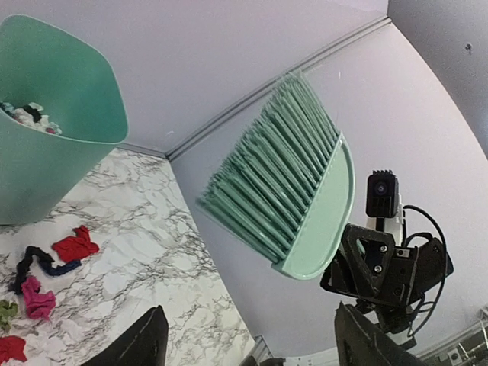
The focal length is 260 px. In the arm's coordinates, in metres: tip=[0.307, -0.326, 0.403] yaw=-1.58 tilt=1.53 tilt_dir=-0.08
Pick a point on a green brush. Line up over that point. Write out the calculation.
Green brush: at (280, 191)
Where the gripper would land: (22, 364)
Offset right in the picture ≈ -0.007 m (measured in the arm's xy plane; from this camera angle, the point appears right of the landing spot)
Offset up in the picture ≈ 0.071 m
Picture right, in the arm's axes = (cos(yaw), sin(yaw)) = (cos(-1.58), sin(-1.58)) = (-0.009, -1.000)
Picture up, in the arm's axes = (-sin(yaw), cos(yaw)) = (1.000, -0.009)
Move = offset right × picture right + offset up × picture up = -0.007 × (-0.009, -1.000) + 0.071 × (1.000, -0.009) = (0.071, 0.006) m
Target = tip + move = (0.307, -0.326) + (0.071, 0.006) = (0.378, -0.320) m
Distance to move = √(0.071² + 0.006²) = 0.071 m
Lined up already (within 0.02 m)? 0.071 ≥ 0.02, so no
